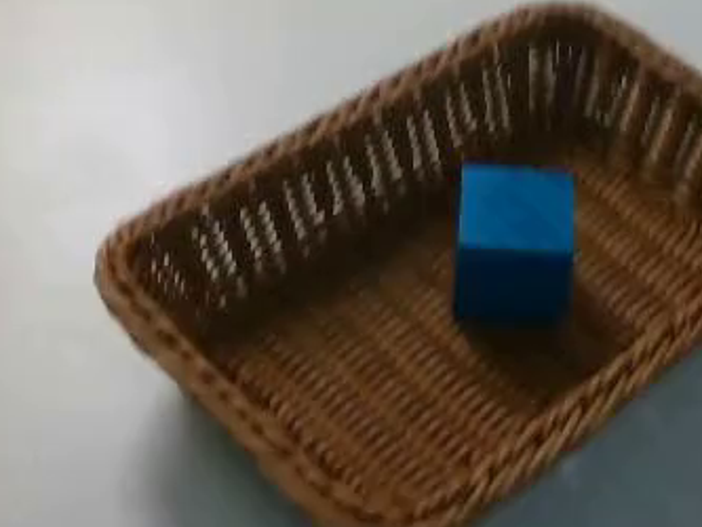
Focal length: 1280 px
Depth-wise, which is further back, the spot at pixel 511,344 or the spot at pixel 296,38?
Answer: The spot at pixel 296,38
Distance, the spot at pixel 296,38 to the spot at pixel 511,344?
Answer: Approx. 9.7 inches
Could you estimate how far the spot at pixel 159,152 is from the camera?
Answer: Approx. 26.1 inches
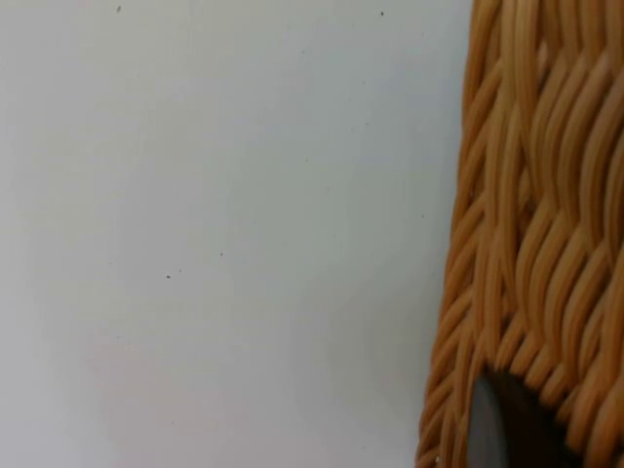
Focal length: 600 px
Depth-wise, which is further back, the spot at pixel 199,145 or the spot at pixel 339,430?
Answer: The spot at pixel 339,430
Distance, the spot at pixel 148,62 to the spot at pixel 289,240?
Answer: Approx. 3.3 inches
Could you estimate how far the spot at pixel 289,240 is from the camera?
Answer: Approx. 9.6 inches
